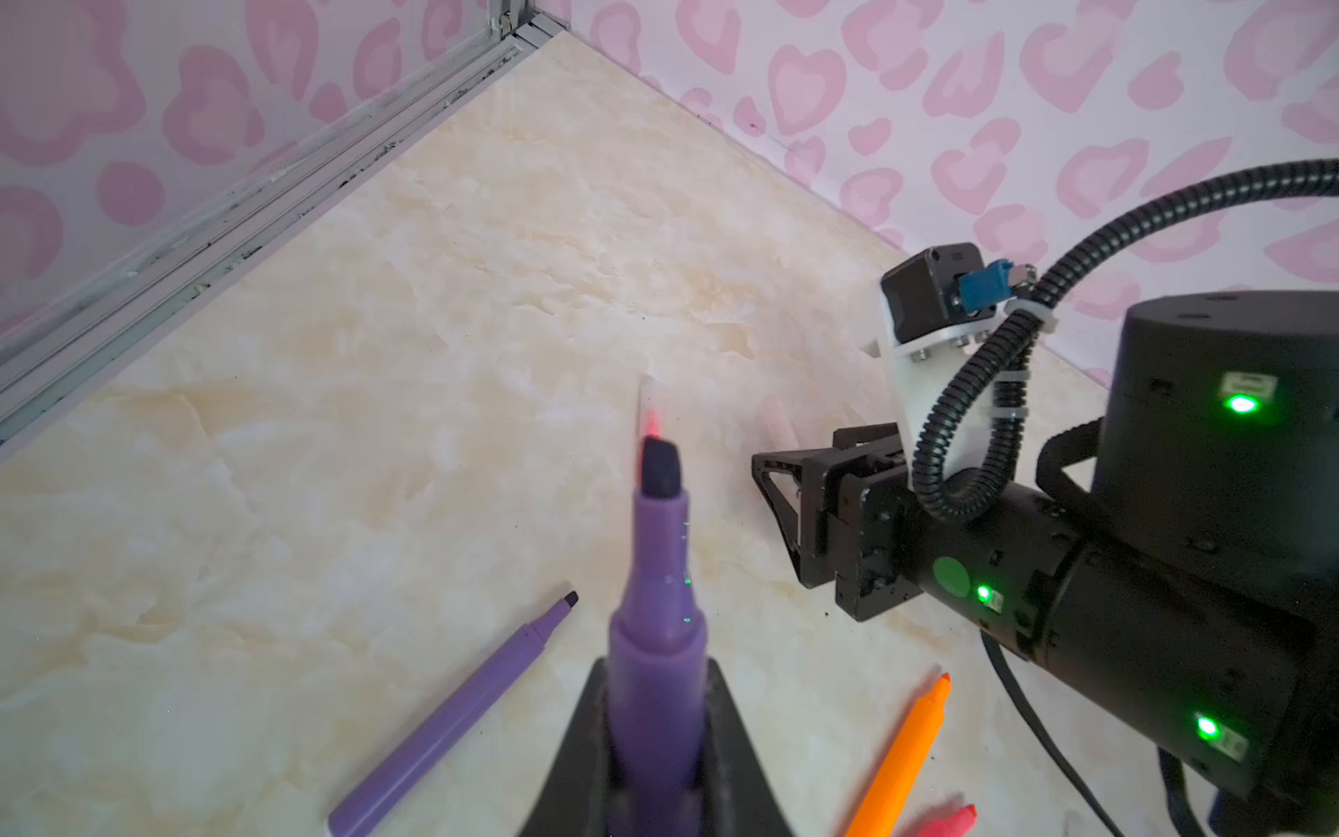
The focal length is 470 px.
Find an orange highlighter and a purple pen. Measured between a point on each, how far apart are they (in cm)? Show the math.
Orange highlighter: pixel (890, 789), depth ~ 24.1 cm
Purple pen: pixel (657, 626), depth ~ 6.4 cm
Offset across the image ~ 19.6 cm
Depth offset = 24.1 - 6.4 = 17.7 cm
Distance = sqrt(offset across the image**2 + depth offset**2) = sqrt(19.6**2 + 17.7**2) = 26.4 cm
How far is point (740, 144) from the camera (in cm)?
49.0
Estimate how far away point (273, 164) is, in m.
0.341
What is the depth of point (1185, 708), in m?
0.126
